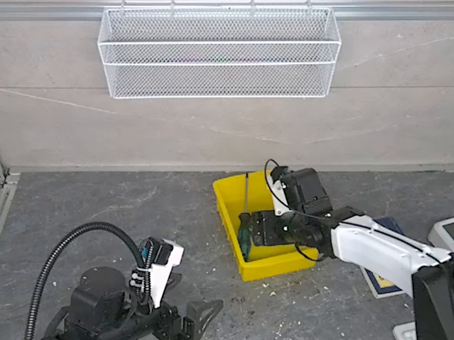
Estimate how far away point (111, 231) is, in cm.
60.5
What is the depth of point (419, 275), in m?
0.562
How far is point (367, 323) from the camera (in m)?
0.968
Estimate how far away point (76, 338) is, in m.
0.616
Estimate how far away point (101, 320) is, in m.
0.614
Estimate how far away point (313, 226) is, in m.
0.764
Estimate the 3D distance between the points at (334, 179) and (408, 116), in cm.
22.4
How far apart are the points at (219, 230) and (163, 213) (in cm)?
14.1
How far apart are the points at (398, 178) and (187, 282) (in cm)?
60.2
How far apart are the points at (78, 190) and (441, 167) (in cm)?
92.7
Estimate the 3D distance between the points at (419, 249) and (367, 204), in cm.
56.8
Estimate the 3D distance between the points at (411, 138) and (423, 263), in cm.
71.1
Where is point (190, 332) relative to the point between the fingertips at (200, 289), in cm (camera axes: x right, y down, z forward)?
-1.1, 4.4, -9.4
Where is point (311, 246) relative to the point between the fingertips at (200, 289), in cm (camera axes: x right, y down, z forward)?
17.2, -6.9, -1.3
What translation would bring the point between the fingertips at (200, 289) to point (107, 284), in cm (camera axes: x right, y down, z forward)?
-11.1, -3.3, -16.7
